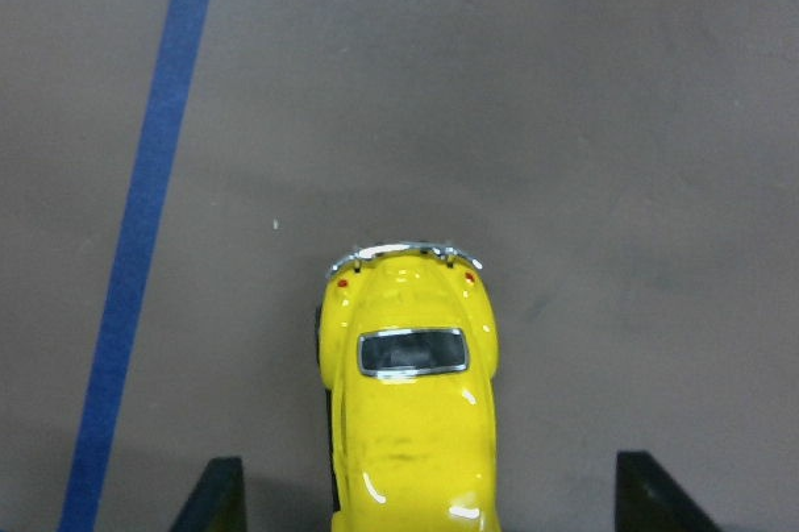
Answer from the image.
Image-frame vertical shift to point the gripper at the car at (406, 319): up
